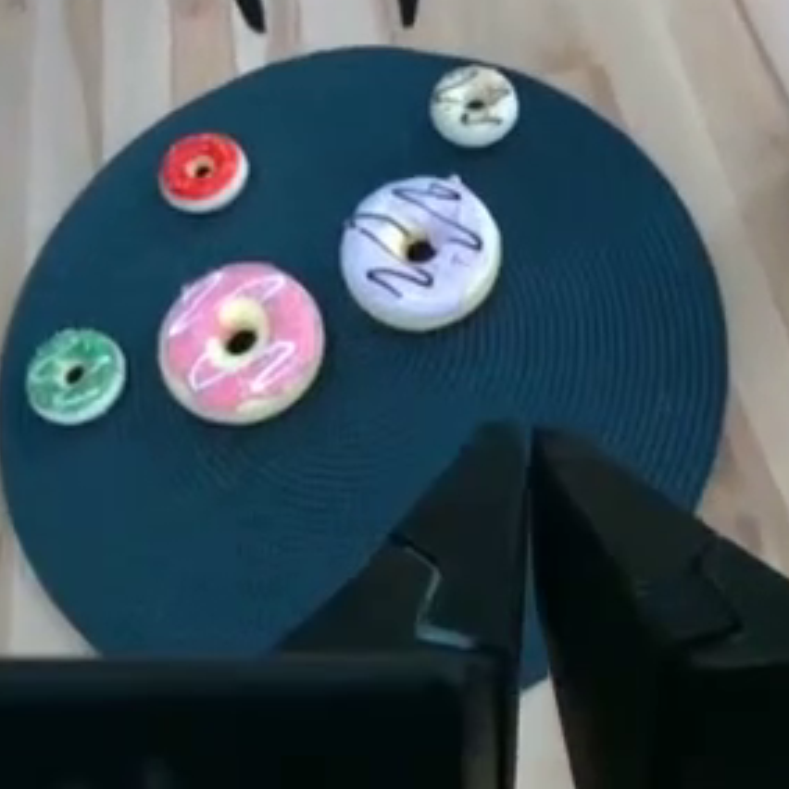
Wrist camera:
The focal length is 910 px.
For a 80 mm opening, is the small cream donut narrow enough? Answer yes or no.
Answer: yes
depth from camera for the small cream donut
Answer: approximately 511 mm
